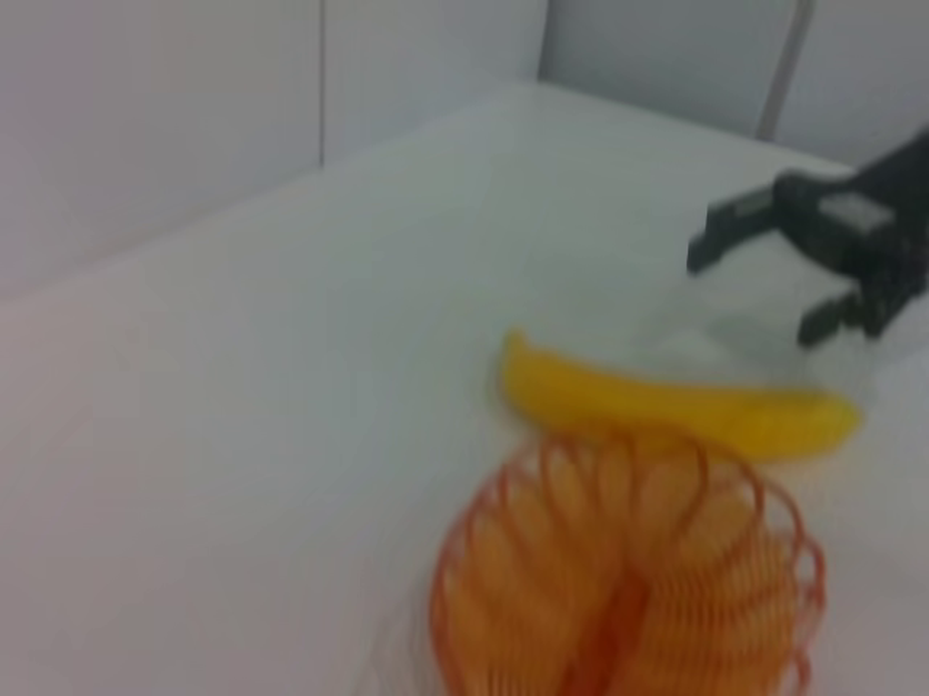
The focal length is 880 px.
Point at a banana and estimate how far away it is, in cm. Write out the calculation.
Pixel: (675, 408)
Edge pixels: (500, 373), (842, 442)
Apparent span = sqrt((842 - 500)^2 + (442 - 373)^2) = 349 px
Actual span: about 17.4 cm
Distance = focal length * actual span / apparent span = 880 * 17.4 / 349 = 43.9 cm
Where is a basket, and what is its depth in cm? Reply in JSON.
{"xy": [632, 582], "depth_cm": 35.0}
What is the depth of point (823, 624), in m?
0.359
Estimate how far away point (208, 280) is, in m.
0.533
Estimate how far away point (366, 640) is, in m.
0.328
